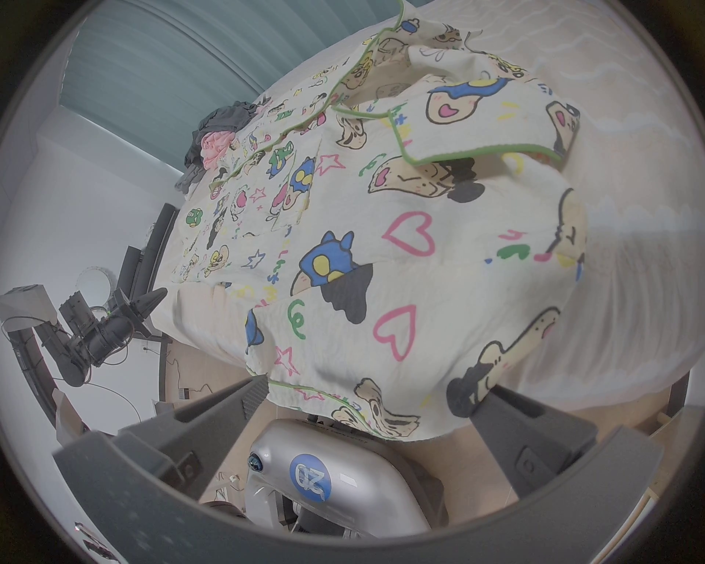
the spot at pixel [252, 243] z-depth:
15.9 centimetres
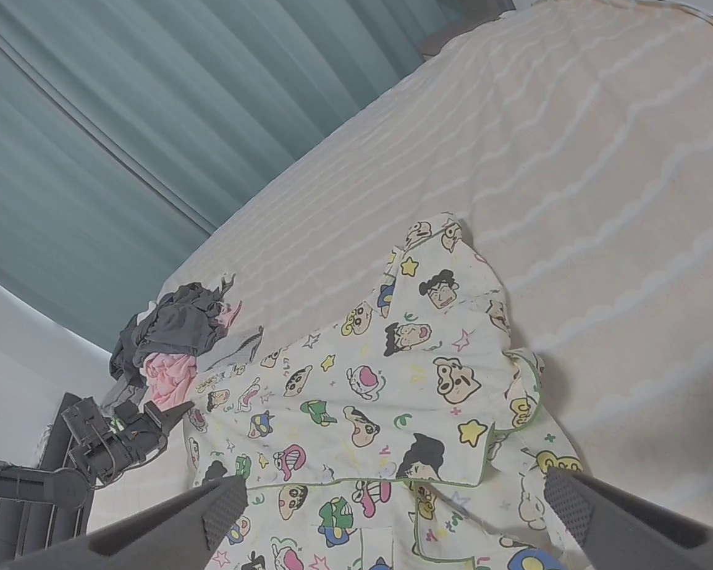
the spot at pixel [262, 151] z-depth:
147.5 centimetres
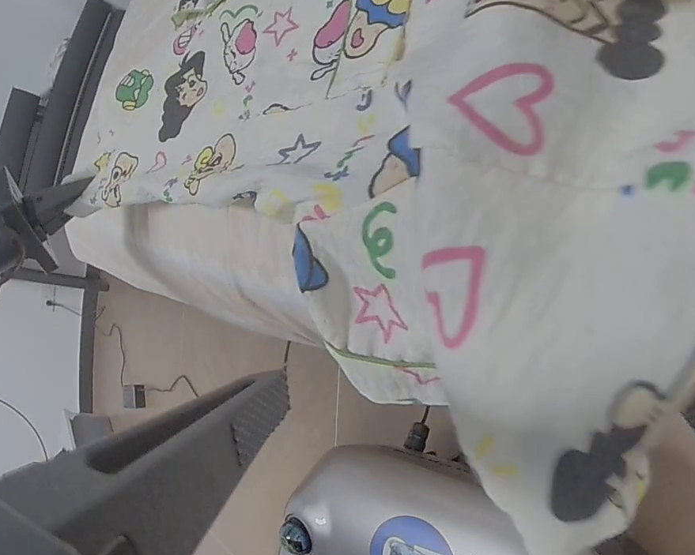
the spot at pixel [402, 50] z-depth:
13.9 centimetres
